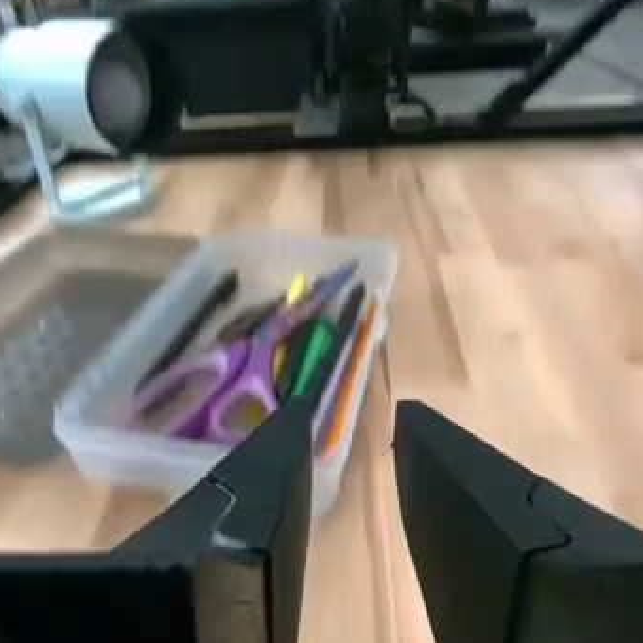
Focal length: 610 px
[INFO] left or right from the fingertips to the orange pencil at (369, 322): right
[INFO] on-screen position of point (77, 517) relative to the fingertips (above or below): below
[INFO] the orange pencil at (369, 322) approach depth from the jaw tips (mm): 224
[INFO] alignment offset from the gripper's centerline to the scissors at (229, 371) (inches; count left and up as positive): +2, -3
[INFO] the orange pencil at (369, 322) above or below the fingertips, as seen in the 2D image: above
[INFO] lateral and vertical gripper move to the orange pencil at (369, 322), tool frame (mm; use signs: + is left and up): -30, -64
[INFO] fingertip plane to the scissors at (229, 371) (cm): 19
